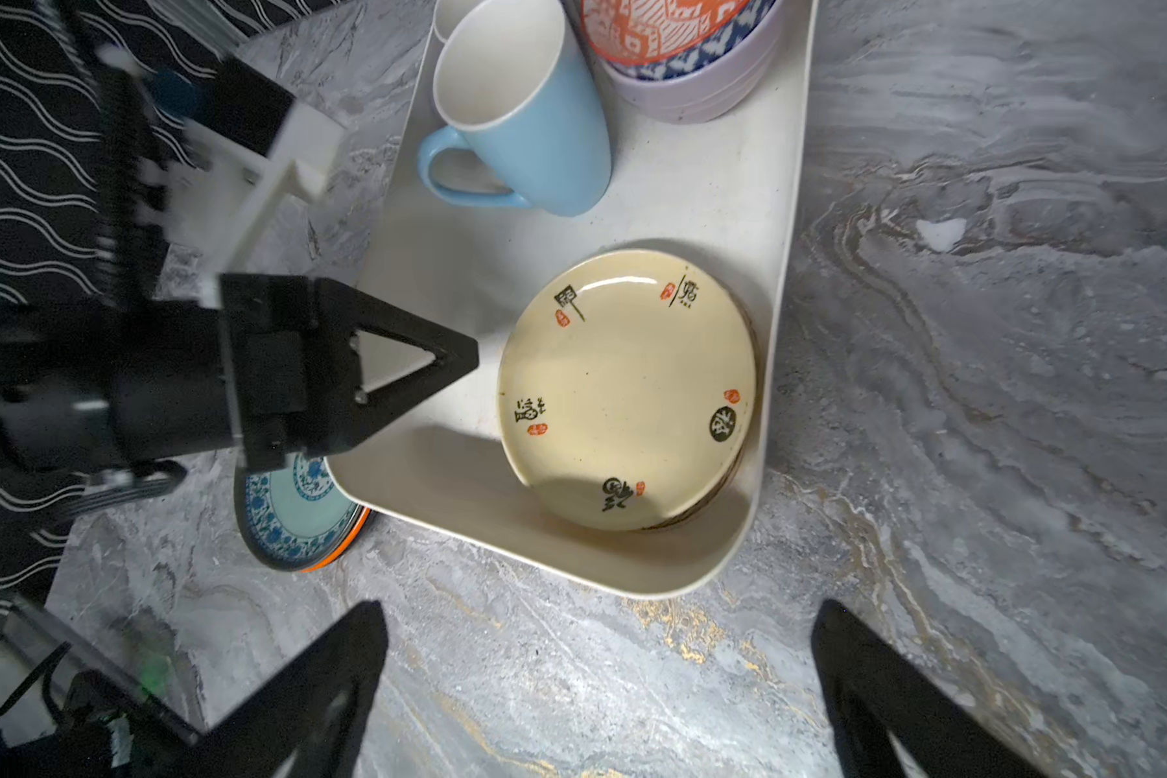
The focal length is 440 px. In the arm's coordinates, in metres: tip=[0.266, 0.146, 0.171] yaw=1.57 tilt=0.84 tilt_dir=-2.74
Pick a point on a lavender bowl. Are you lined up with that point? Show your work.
Lavender bowl: pixel (694, 98)
Going straight down, the gripper lands at: (679, 575)
Error right in the picture ~ 0.019 m
Error up in the picture ~ 0.231 m
Picture right, in the arm's axes = (cos(yaw), sin(yaw)) = (cos(1.57), sin(1.57)) = (0.001, 1.000)
Picture up, in the arm's axes = (-sin(yaw), cos(yaw)) = (-1.000, 0.001)
Move = error right * picture right + error up * picture up = 0.019 * (0.001, 1.000) + 0.231 * (-1.000, 0.001) = (-0.231, 0.019) m
Target = tip + move = (0.266, 0.146) + (-0.231, 0.019) = (0.035, 0.165) m
Length of the move = sqrt((-0.231)**2 + 0.019**2) = 0.232 m
Lined up (within 0.02 m)? 0.232 >= 0.02, so no
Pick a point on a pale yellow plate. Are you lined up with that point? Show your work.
Pale yellow plate: pixel (629, 363)
Going straight down, the gripper lands at: (679, 575)
Error right in the picture ~ -0.040 m
Error up in the picture ~ 0.108 m
Picture right, in the arm's axes = (cos(yaw), sin(yaw)) = (cos(1.57), sin(1.57)) = (0.001, 1.000)
Picture up, in the arm's axes = (-sin(yaw), cos(yaw)) = (-1.000, 0.001)
Move = error right * picture right + error up * picture up = -0.040 * (0.001, 1.000) + 0.108 * (-1.000, 0.001) = (-0.108, -0.040) m
Target = tip + move = (0.266, 0.146) + (-0.108, -0.040) = (0.158, 0.106) m
Length of the move = sqrt((-0.108)**2 + (-0.040)**2) = 0.115 m
Lined up (within 0.02 m)? 0.115 >= 0.02, so no
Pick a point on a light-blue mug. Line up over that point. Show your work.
Light-blue mug: pixel (552, 157)
Going straight down, the gripper lands at: (679, 575)
Error right in the picture ~ -0.063 m
Error up in the picture ~ 0.210 m
Picture right, in the arm's axes = (cos(yaw), sin(yaw)) = (cos(1.57), sin(1.57)) = (0.001, 1.000)
Picture up, in the arm's axes = (-sin(yaw), cos(yaw)) = (-1.000, 0.001)
Move = error right * picture right + error up * picture up = -0.063 * (0.001, 1.000) + 0.210 * (-1.000, 0.001) = (-0.210, -0.063) m
Target = tip + move = (0.266, 0.146) + (-0.210, -0.063) = (0.056, 0.083) m
Length of the move = sqrt((-0.210)**2 + (-0.063)**2) = 0.219 m
Lined up already (within 0.02 m)? 0.219 >= 0.02, so no
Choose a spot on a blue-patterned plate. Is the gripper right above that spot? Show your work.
Blue-patterned plate: pixel (301, 522)
Going straight down, the gripper lands at: (679, 575)
Error right in the picture ~ -0.309 m
Error up in the picture ~ 0.017 m
Picture right, in the arm's axes = (cos(yaw), sin(yaw)) = (cos(1.57), sin(1.57)) = (0.001, 1.000)
Picture up, in the arm's axes = (-sin(yaw), cos(yaw)) = (-1.000, 0.001)
Move = error right * picture right + error up * picture up = -0.309 * (0.001, 1.000) + 0.017 * (-1.000, 0.001) = (-0.017, -0.309) m
Target = tip + move = (0.266, 0.146) + (-0.017, -0.309) = (0.249, -0.163) m
Length of the move = sqrt((-0.017)**2 + (-0.309)**2) = 0.309 m
Lined up (within 0.02 m)? 0.309 >= 0.02, so no
